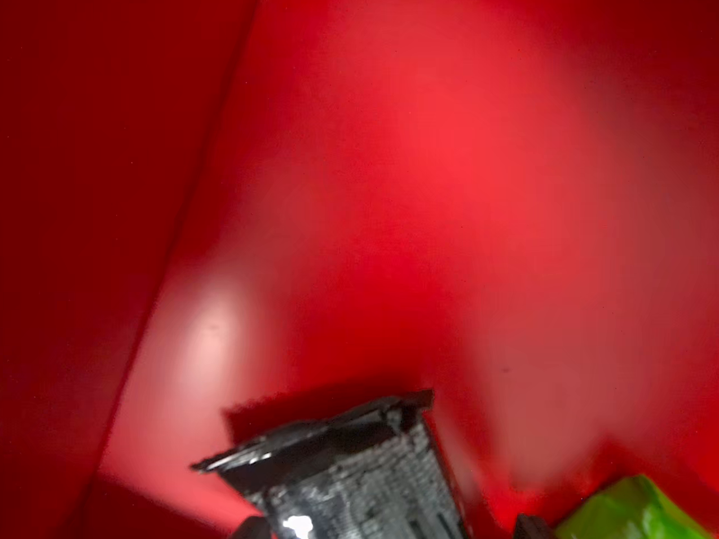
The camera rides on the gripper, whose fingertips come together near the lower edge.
Question: Up-down offset from the TCP line to the black packet at 357,483, per the wrist camera in cm? A rough figure will do.
Answer: up 2 centimeters

Question: Sideways and up-down adjustment to point the claw at the box at 444,161 in cm? A rough figure will do.
Answer: right 1 centimeter / up 8 centimeters

Question: Depth reading at the box at 444,161 in cm? A rough figure will do.
Answer: 7 centimeters

